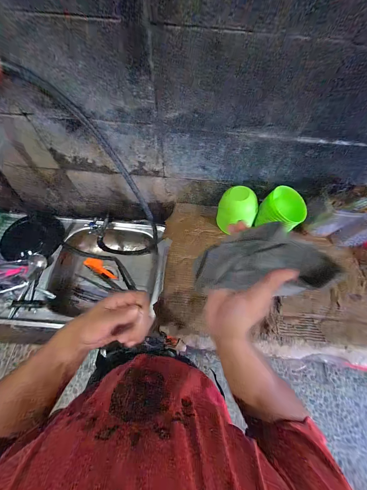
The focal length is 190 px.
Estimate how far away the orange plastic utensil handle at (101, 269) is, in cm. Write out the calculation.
Endpoints: (83, 261), (117, 278)
True size ≈ 15.8 cm
Size in pixels = √((117 - 83)² + (278 - 261)²) = 38 px
Depth = focal length · true size / size in pixels = 190 · 15.8 / 38 = 79.0 cm
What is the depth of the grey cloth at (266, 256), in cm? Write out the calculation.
Endpoints: (194, 266), (341, 267)
True size ≈ 21.8 cm
Size in pixels = √((341 - 194)² + (267 - 266)²) = 147 px
Depth = focal length · true size / size in pixels = 190 · 21.8 / 147 = 28.2 cm
